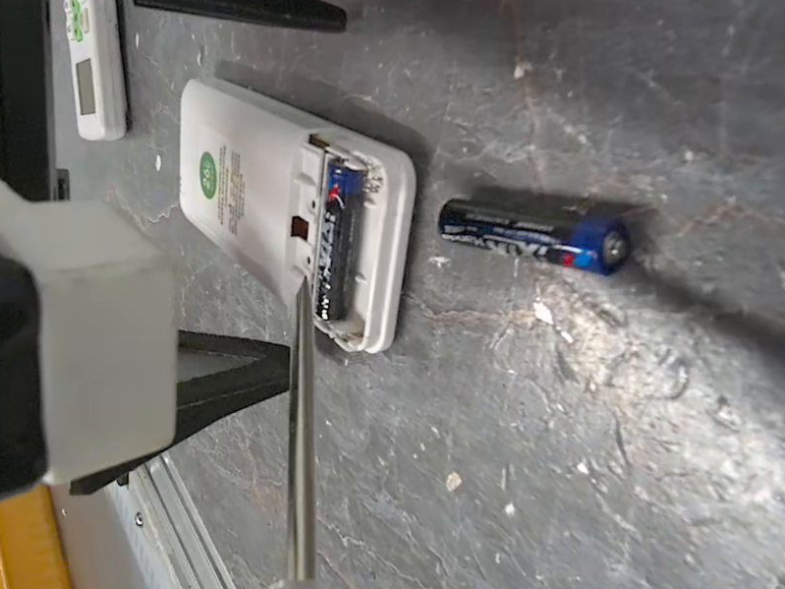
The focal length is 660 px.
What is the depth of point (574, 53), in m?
0.13
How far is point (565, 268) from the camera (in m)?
0.13
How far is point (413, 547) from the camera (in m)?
0.20
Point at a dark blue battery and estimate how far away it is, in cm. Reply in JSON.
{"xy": [590, 243], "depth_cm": 12.1}
